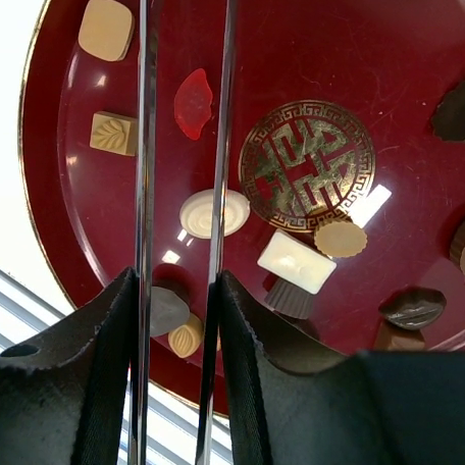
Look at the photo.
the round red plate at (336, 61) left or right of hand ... Right
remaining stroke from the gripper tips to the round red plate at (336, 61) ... 10.6cm
